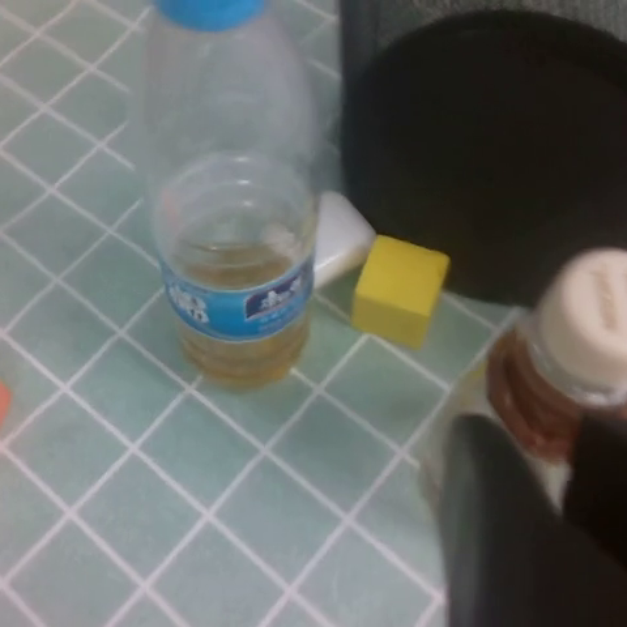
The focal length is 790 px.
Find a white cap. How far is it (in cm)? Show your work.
Position in the image: (601, 306)
Endpoints: (599, 250), (599, 385)
Span in pixels = 385 − 250 = 135 px
Actual span ≈ 3.9 cm
Depth = focal length × actual span ÷ span in pixels = 790 × 3.9 ÷ 135 = 22.8 cm
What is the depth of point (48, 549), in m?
0.366
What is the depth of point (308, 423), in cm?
38.5
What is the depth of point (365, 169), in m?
0.398
